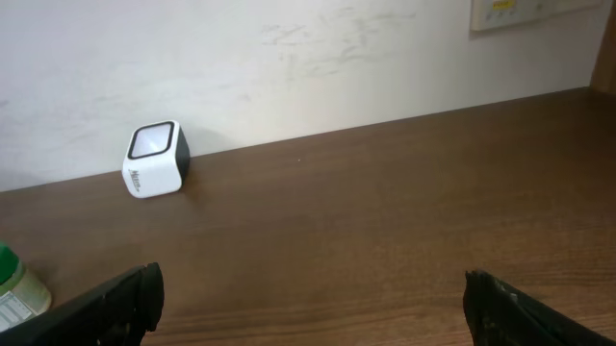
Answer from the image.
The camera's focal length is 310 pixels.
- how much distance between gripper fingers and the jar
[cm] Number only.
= 36.5
